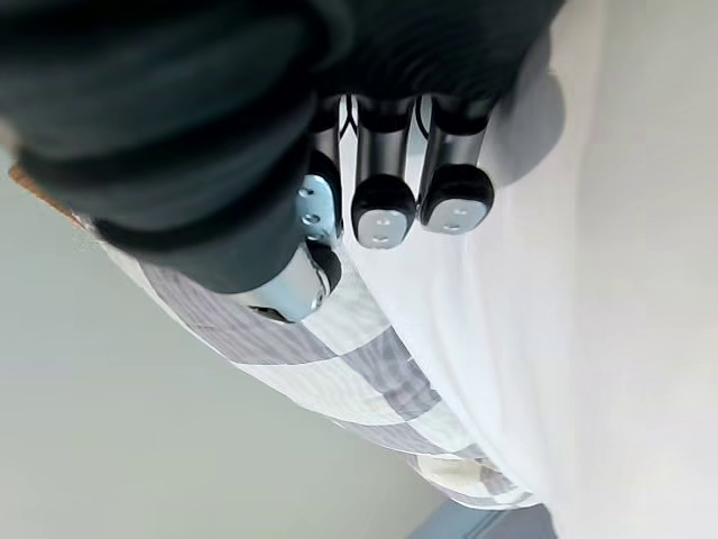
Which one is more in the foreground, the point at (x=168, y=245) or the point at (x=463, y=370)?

The point at (x=168, y=245).

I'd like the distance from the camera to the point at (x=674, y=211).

3.8 in.

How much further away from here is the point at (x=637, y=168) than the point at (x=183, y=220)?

1.3 in.

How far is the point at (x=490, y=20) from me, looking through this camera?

2.3 in.

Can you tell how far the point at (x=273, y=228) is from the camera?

2.9 in.

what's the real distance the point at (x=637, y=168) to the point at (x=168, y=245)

4.8 in.

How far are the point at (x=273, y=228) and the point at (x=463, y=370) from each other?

5.5 in.

